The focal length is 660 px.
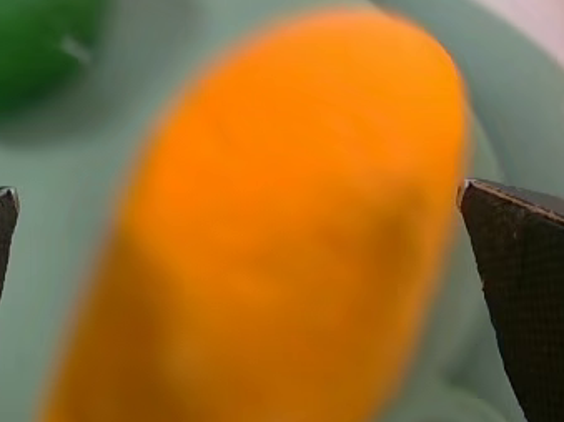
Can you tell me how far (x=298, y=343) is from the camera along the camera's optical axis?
0.110 metres

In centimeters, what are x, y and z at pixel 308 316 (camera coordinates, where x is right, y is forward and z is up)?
(0.4, 11.1, -1.7)

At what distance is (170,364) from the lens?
0.352ft

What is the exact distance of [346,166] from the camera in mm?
119

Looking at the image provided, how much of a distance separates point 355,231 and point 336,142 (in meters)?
0.017

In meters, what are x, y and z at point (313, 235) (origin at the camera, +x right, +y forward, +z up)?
(0.005, 0.115, -0.004)

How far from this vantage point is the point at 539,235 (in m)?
0.086

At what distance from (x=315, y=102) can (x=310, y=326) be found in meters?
0.042

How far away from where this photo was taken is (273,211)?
0.382 ft

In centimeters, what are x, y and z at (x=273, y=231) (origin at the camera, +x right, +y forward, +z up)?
(-0.2, 11.5, -0.3)

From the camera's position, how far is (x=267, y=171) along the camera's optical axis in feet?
0.393

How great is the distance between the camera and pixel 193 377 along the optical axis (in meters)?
0.107

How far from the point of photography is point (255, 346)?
0.357ft

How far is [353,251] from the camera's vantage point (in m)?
0.115
